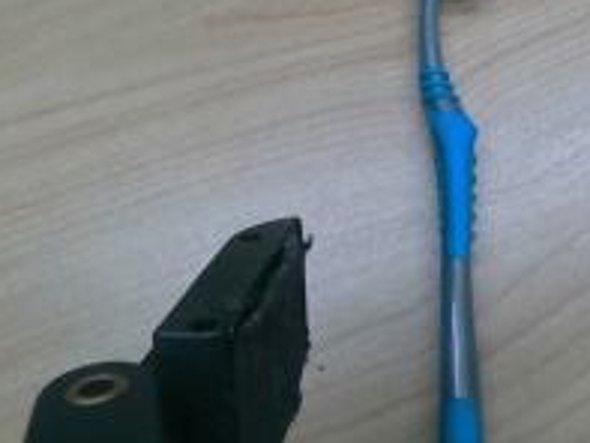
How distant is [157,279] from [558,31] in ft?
0.40

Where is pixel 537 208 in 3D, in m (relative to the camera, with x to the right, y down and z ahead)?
(0.059, -0.003, 0.151)

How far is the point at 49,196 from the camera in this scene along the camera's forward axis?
0.18m

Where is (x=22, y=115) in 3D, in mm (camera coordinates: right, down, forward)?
(-72, -29, 190)

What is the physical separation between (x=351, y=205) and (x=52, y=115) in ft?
0.28

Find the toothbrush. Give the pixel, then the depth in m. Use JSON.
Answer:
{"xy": [447, 193], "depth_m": 0.146}

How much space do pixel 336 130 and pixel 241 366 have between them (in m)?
0.10

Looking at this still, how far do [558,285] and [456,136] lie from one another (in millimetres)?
43

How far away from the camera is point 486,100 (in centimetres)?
16.3

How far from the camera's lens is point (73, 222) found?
0.575 ft

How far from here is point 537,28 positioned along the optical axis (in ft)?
0.55

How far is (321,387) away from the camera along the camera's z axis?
14.8 cm

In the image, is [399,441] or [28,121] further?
[28,121]

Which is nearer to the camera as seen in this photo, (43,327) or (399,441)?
(399,441)

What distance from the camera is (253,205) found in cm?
16.7

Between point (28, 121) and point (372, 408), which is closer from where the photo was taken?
point (372, 408)

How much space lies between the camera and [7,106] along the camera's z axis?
0.19 metres

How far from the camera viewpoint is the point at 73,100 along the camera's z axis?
0.619 ft
